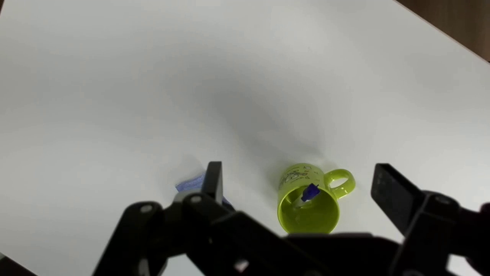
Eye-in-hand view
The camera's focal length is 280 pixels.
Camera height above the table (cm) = 46.4
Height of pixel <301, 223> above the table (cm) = 6.0
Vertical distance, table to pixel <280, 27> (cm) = 0.0
